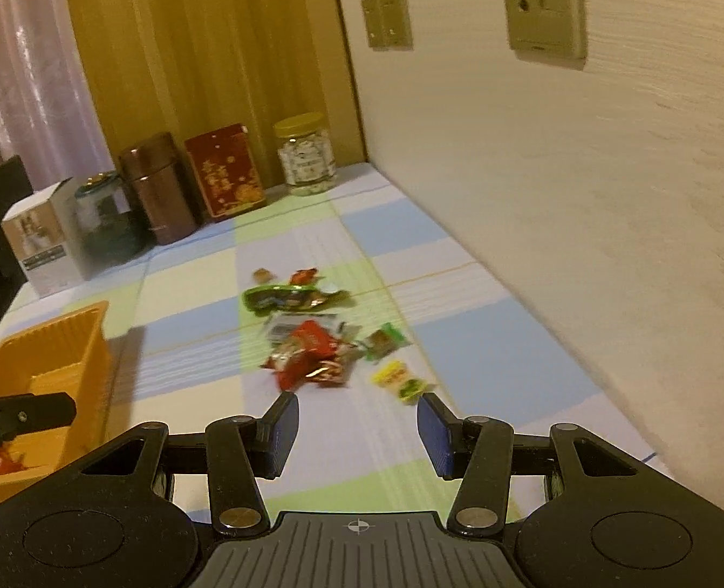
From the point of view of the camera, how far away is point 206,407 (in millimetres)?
362

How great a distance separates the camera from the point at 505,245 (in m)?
0.411

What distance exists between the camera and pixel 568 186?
0.281m

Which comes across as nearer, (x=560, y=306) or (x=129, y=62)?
(x=560, y=306)

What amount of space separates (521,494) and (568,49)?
1.008 ft

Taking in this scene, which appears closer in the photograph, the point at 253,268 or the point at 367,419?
the point at 367,419

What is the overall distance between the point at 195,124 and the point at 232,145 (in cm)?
12.5

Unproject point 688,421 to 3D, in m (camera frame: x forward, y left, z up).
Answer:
(0.201, -0.227, -0.086)

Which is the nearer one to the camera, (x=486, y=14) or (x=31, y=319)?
(x=486, y=14)

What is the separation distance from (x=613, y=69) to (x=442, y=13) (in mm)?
233

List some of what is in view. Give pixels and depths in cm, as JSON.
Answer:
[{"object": "yellow packet", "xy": [395, 378], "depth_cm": 34.2}, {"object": "big red packet", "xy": [305, 355], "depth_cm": 35.4}]

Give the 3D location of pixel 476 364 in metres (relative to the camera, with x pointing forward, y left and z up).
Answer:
(0.349, -0.103, -0.063)

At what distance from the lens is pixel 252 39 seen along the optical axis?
2.060 ft

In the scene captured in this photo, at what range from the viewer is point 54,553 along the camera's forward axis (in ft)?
0.120

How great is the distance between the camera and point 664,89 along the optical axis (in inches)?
6.21

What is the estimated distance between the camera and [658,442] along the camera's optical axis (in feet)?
0.761

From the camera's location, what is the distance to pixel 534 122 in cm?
29.2

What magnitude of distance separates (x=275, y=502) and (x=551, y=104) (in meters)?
0.371
